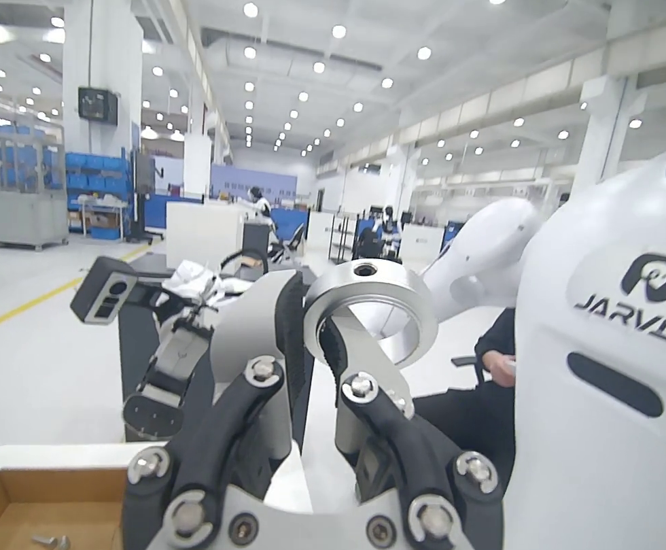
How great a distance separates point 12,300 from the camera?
282.4 cm

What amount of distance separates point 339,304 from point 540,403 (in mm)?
272

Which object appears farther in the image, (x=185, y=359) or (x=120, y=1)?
(x=120, y=1)

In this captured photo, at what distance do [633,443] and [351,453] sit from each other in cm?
24.1

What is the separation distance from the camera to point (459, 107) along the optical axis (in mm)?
7530

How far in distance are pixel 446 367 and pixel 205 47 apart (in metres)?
8.086

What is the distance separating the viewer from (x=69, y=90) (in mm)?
4591

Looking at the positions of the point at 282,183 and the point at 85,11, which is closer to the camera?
the point at 85,11

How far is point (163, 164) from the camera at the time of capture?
6.799m

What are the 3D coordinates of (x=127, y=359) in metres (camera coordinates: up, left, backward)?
(-0.309, 0.762, -1.121)

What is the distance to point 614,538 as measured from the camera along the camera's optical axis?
21.9cm

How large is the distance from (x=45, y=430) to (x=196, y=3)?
746.2 cm

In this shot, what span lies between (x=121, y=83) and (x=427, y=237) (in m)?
6.213

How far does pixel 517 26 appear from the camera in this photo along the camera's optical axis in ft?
18.678

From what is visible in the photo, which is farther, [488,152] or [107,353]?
[488,152]

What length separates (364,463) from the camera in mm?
84

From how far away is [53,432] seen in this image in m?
1.420

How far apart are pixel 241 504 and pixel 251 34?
27.618 feet

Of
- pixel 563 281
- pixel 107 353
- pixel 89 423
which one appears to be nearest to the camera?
pixel 563 281

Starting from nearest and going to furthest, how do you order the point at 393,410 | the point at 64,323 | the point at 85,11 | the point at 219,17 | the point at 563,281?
the point at 393,410, the point at 563,281, the point at 64,323, the point at 85,11, the point at 219,17

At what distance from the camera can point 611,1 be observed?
473.9 cm

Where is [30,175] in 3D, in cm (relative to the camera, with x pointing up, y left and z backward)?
(148.9, 440.8, -438.9)

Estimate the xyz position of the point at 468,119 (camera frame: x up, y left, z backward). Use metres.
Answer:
(3.347, -2.928, -7.390)
